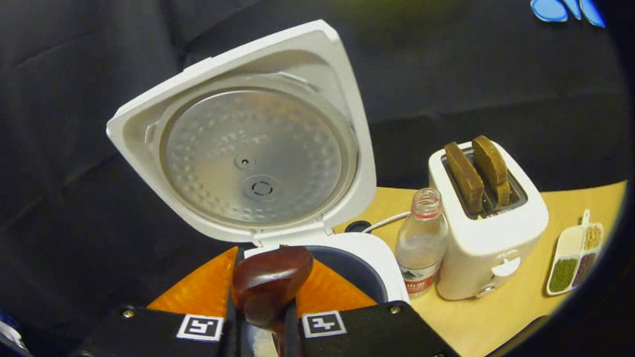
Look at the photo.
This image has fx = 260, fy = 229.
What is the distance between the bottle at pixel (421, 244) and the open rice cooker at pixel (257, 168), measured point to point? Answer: approx. 198 millimeters
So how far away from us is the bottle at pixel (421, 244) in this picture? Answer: approx. 252 millimeters
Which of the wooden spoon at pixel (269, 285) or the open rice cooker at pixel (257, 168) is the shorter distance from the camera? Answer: the wooden spoon
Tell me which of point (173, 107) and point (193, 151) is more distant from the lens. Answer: point (193, 151)
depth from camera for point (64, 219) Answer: approx. 521 millimeters
